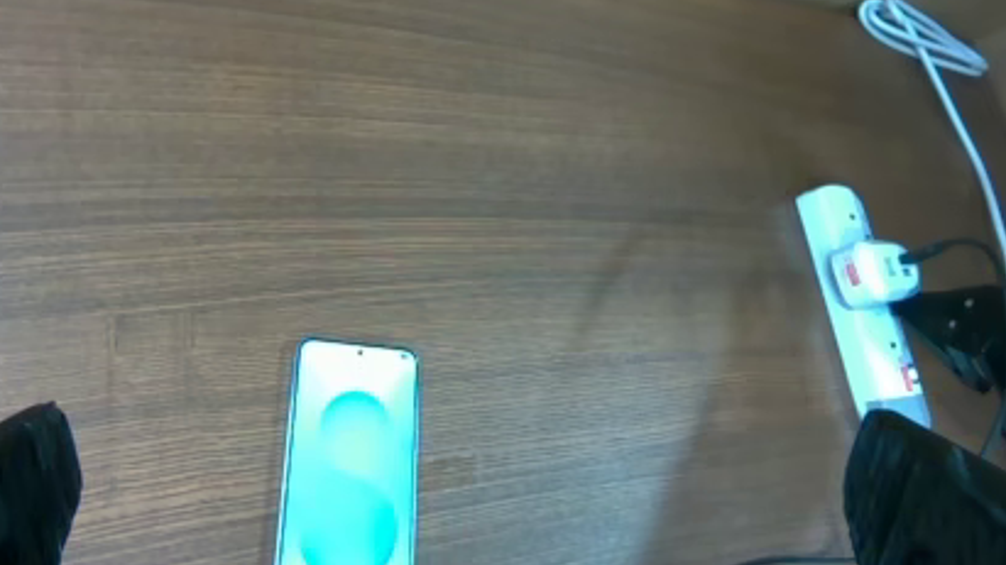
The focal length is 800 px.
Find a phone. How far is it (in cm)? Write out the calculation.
Position in the image: (351, 470)
Opposite edges: (286, 472), (415, 479)
Apparent size = √((415 − 286)² + (479 − 472)²) = 129 px
True size ≈ 6.9 cm
Depth = focal length × true size / apparent size = 800 × 6.9 / 129 = 42.8 cm
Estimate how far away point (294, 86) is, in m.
0.488
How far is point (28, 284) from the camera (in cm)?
37.8
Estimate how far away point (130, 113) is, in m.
0.434
